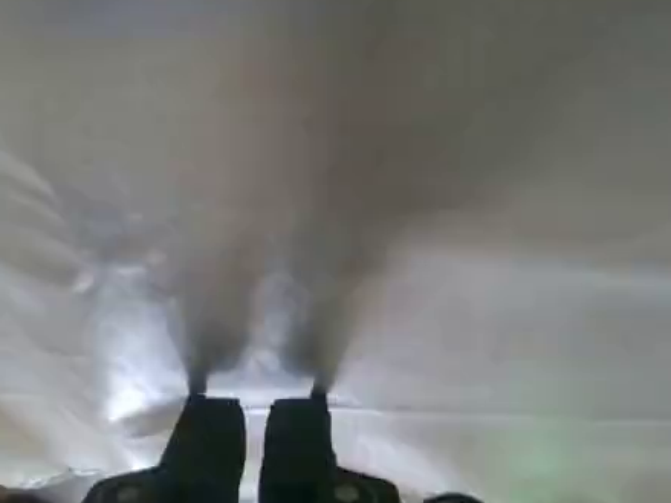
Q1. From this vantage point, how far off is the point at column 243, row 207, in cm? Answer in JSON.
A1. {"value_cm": 11.0}

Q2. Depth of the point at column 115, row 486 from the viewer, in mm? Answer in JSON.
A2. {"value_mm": 103}

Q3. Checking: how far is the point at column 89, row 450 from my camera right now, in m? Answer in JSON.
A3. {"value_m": 0.219}

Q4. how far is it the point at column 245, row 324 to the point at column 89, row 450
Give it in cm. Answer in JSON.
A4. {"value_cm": 12.1}

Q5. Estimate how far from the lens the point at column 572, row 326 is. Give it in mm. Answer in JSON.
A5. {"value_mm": 132}

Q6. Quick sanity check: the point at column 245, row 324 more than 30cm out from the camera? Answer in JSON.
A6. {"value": false}

